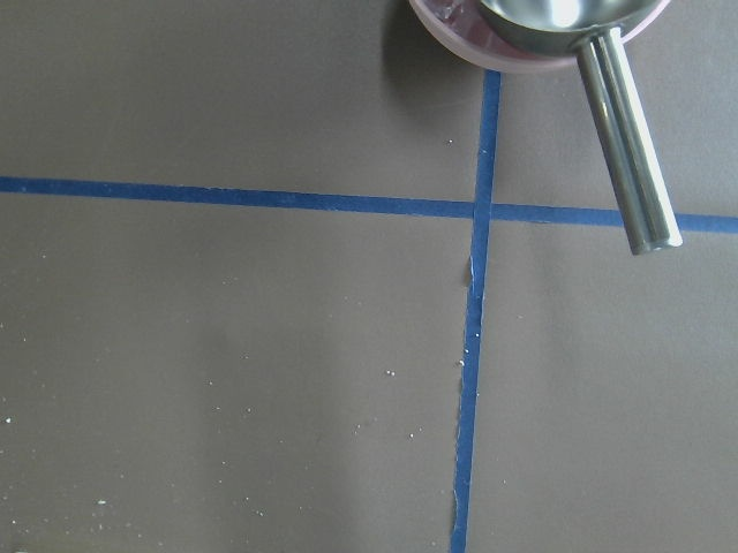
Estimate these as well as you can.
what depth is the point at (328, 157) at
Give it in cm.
32.9 cm
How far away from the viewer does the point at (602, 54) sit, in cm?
22.3 cm
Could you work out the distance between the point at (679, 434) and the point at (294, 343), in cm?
24.7 cm
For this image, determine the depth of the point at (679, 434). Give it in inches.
13.1 in
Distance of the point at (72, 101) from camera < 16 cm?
no
